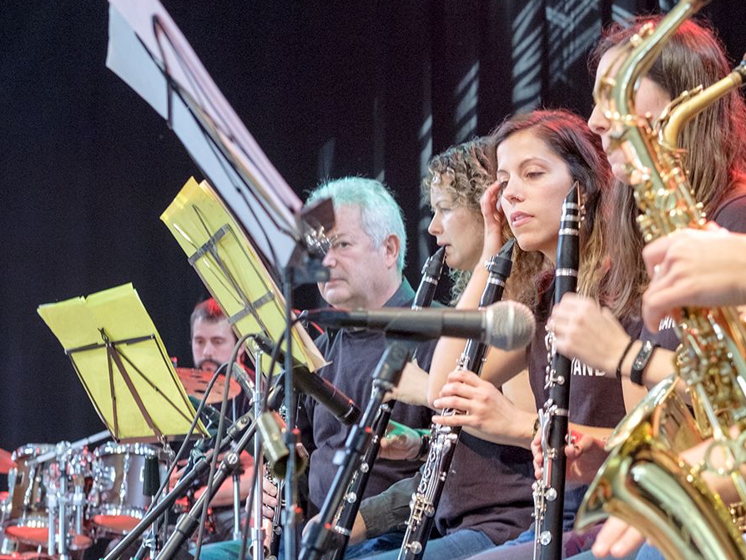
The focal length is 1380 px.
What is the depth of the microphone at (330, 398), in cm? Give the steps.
Edge pixels: (292, 370), (357, 418)
Real size across the view ~ 12.1 cm
Size in pixels = sqrt((357 - 292)**2 + (418 - 370)**2) = 81 px
Distance from the camera = focal length * real size / size in pixels = 1380 * 12.1 / 81 = 206.1 cm
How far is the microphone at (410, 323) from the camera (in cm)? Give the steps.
Edge pixels: (301, 319), (533, 319)
Real size across the view ~ 31.0 cm
Size in pixels = 533 - 301 = 232 px
Distance from the camera = focal length * real size / size in pixels = 1380 * 31.0 / 232 = 184.4 cm
